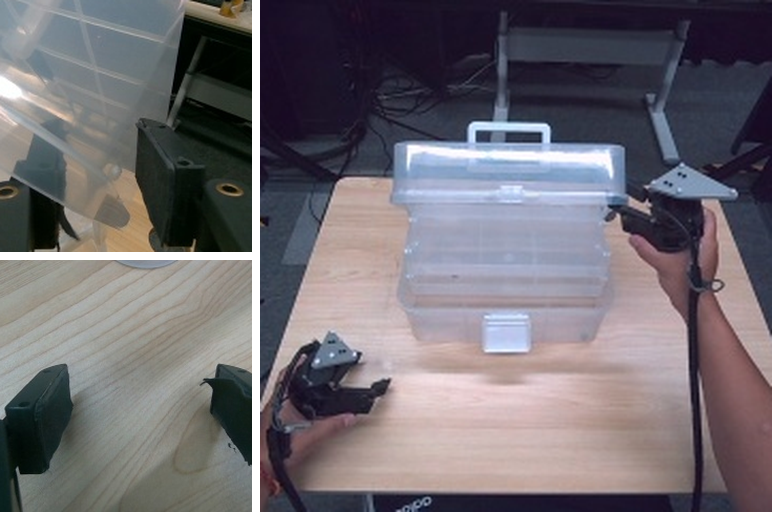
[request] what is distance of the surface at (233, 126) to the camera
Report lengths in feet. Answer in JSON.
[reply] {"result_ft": 6.5}
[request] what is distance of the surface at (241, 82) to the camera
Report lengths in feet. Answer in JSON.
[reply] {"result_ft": 5.8}
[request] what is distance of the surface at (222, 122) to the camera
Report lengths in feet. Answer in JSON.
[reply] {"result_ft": 6.6}
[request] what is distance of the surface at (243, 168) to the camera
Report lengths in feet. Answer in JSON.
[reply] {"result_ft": 5.4}
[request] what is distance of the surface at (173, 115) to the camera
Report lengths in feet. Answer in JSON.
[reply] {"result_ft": 5.6}
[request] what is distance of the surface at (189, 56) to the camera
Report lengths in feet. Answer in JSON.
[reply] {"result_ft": 5.8}
